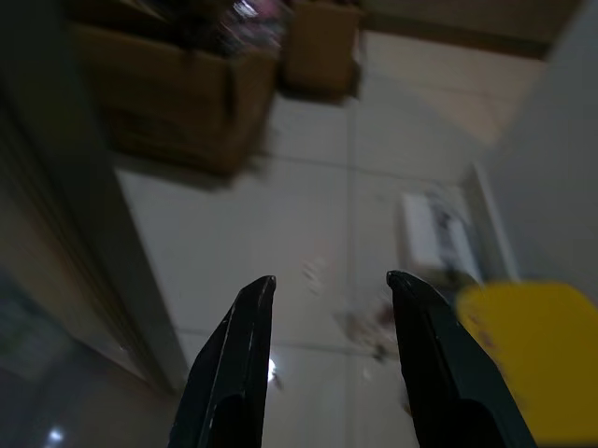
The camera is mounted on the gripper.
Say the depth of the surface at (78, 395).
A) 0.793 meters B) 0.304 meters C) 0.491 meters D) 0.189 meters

A

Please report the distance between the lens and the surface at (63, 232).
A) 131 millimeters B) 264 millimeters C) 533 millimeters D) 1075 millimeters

B

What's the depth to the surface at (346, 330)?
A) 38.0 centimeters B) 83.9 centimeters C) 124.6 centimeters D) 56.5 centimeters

B

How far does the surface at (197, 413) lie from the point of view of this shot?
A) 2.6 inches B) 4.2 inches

A

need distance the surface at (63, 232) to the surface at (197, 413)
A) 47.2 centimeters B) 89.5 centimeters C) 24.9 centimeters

C

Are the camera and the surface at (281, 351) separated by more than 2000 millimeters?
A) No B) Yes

A

